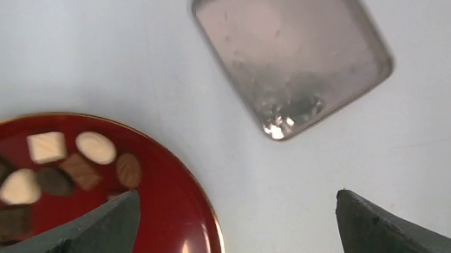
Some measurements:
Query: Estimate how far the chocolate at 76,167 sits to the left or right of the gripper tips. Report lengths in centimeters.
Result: 14.8 centimeters to the left
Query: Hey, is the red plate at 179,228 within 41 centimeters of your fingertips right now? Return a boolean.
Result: True
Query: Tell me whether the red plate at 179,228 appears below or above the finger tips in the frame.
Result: Below
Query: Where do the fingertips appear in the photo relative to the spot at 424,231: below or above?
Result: Above
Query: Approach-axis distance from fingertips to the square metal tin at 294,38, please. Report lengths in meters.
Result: Approximately 0.260 meters
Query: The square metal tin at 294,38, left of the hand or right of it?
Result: Right
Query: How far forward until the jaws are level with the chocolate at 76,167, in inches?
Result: Approximately 4.3 inches
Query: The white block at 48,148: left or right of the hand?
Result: Left
